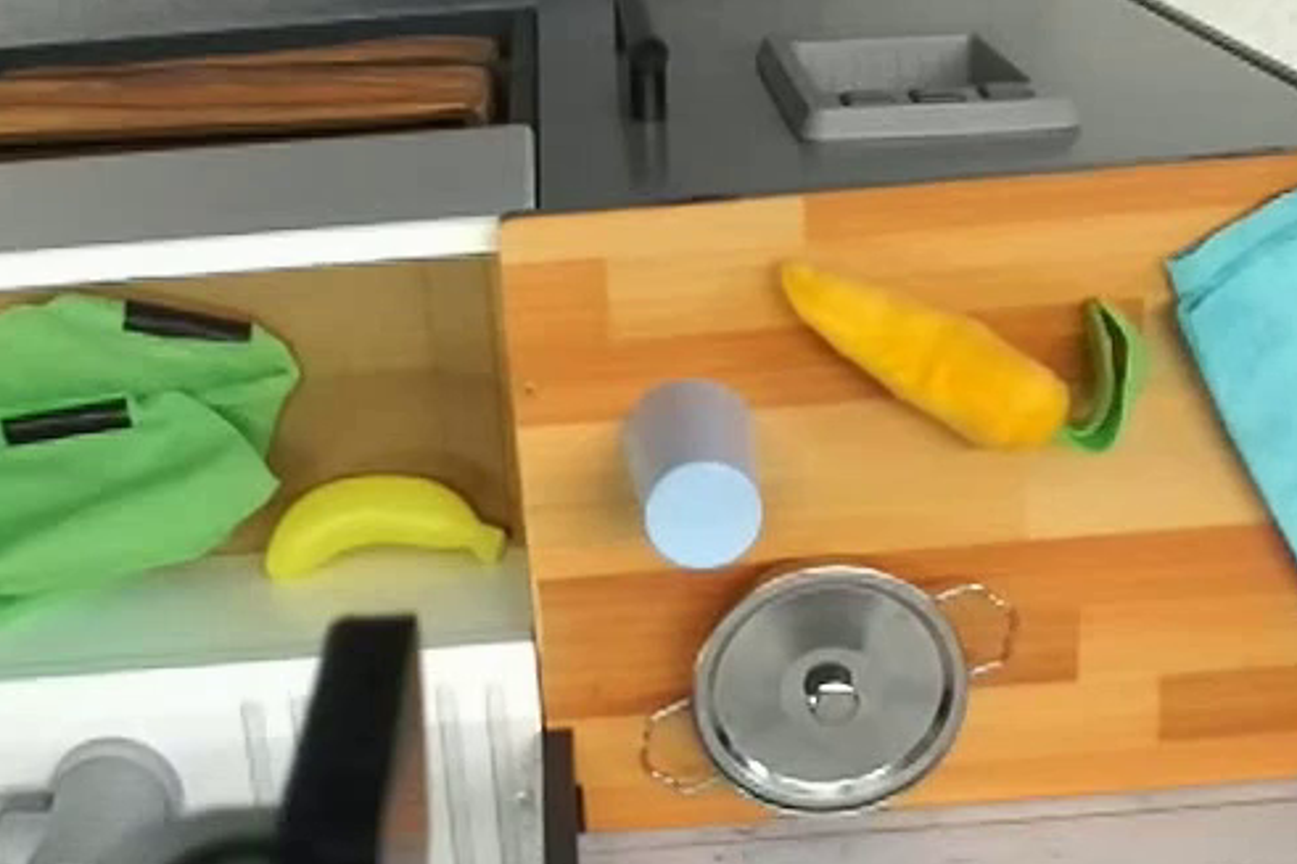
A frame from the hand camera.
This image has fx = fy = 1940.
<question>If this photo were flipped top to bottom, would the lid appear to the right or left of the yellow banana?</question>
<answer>right</answer>
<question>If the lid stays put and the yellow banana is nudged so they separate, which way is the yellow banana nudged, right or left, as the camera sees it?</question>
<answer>left</answer>
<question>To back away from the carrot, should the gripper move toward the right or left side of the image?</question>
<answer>left</answer>
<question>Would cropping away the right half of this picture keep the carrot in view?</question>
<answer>no</answer>
